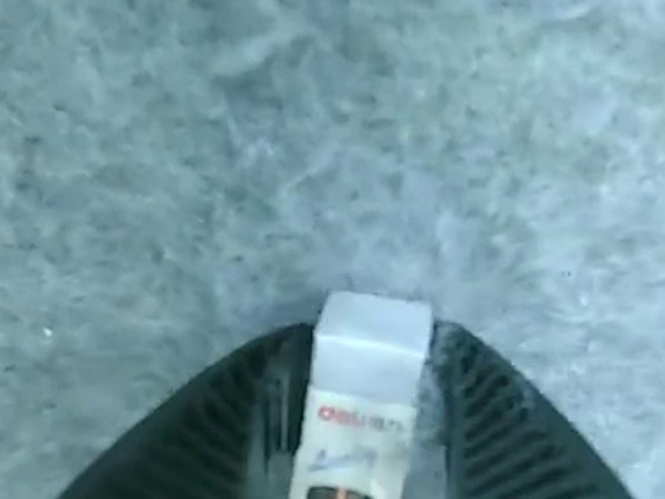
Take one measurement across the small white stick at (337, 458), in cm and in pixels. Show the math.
Real size ≈ 1.5 cm
Edge pixels: (298, 452), (407, 470)
Size in pixels = √((407 − 298)² + (470 − 452)²) = 110 px
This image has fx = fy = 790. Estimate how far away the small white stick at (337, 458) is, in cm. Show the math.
Distance from the camera = focal length × real size ÷ size in pixels = 790 × 1.5 ÷ 110 = 10.8 cm
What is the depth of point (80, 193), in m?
0.119
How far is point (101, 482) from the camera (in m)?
0.088
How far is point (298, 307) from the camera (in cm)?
12.3
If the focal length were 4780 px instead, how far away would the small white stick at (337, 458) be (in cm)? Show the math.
Distance from the camera = focal length × real size ÷ size in pixels = 4780 × 1.5 ÷ 110 = 65.2 cm
